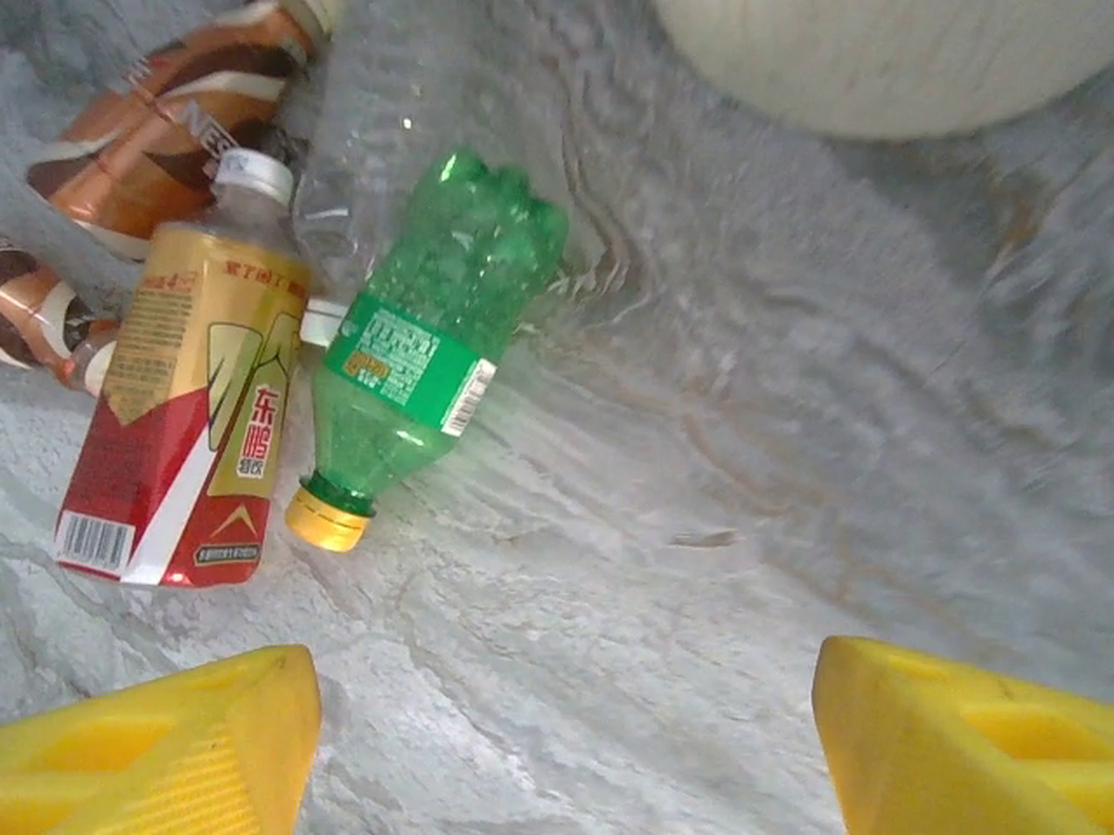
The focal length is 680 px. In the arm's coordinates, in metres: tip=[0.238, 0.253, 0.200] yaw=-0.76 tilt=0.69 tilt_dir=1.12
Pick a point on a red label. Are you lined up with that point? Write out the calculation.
Red label: at (192, 418)
Going straight down, the gripper lands at: (679, 601)
Offset right in the image ~ -0.174 m
Offset up in the image ~ 0.073 m
Image right, in the arm's axes = (cos(yaw), sin(yaw)) = (cos(-0.76), sin(-0.76)) = (0.725, -0.689)
Image up, in the arm's axes = (-sin(yaw), cos(yaw)) = (0.689, 0.725)
Move = offset right * image right + offset up * image up = -0.174 * (0.725, -0.689) + 0.073 * (0.689, 0.725) = (-0.076, 0.173) m
New position = tip + move = (0.238, 0.253) + (-0.076, 0.173) = (0.162, 0.426) m
Distance to move = sqrt((-0.076)**2 + 0.173**2) = 0.189 m
Lined up (within 0.02 m)? 0.189 >= 0.02, so no
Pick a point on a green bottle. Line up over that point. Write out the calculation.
Green bottle: at (427, 340)
Going straight down, the gripper lands at: (679, 601)
Offset right in the image ~ -0.078 m
Offset up in the image ~ 0.095 m
Image right, in the arm's axes = (cos(yaw), sin(yaw)) = (cos(-0.76), sin(-0.76)) = (0.725, -0.689)
Image up, in the arm's axes = (-sin(yaw), cos(yaw)) = (0.689, 0.725)
Move = offset right * image right + offset up * image up = -0.078 * (0.725, -0.689) + 0.095 * (0.689, 0.725) = (0.009, 0.123) m
New position = tip + move = (0.238, 0.253) + (0.009, 0.123) = (0.247, 0.376) m
Distance to move = sqrt(0.009**2 + 0.123**2) = 0.123 m
Lined up to begin with (within 0.02 m)? 0.123 >= 0.02, so no
